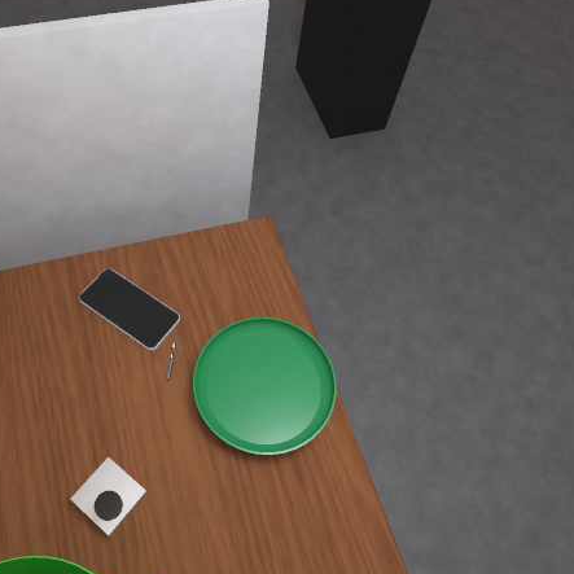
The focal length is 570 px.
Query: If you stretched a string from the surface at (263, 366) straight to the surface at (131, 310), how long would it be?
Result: 21.4 centimeters.
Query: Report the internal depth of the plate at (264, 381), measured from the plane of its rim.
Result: 2.0 centimeters.
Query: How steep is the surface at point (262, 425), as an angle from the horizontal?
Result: 0 deg.
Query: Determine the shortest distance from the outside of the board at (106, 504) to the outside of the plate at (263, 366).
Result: 11.0 centimeters.
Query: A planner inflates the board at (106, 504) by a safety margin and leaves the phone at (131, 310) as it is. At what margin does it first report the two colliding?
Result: 15.8 centimeters.
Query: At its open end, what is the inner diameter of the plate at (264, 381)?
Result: 19.2 centimeters.
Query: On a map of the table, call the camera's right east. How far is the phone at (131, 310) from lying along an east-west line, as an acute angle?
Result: 33 deg.
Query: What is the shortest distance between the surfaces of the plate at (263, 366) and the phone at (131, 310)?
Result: 6.2 centimeters.
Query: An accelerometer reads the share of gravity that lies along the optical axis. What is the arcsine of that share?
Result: 60 deg.
